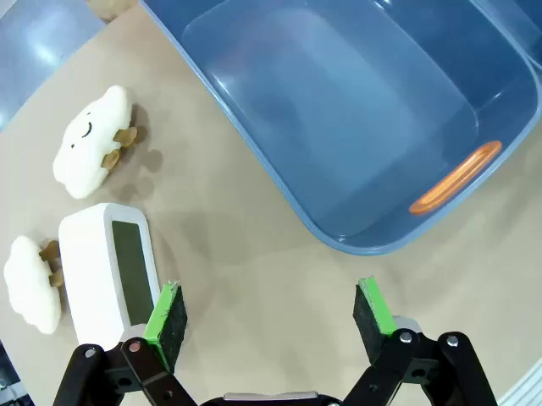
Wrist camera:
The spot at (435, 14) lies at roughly 19.3 cm from the camera.
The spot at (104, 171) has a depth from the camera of 24.2 cm.
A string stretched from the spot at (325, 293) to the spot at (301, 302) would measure 2.1 cm.
